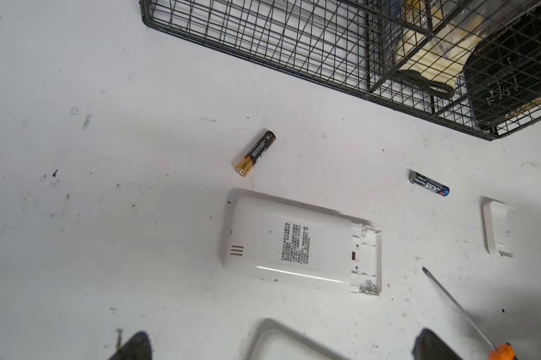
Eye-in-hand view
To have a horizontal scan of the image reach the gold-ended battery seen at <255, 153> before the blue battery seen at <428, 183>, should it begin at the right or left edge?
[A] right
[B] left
B
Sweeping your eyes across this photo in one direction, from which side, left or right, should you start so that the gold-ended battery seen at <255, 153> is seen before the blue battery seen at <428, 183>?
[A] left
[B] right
A
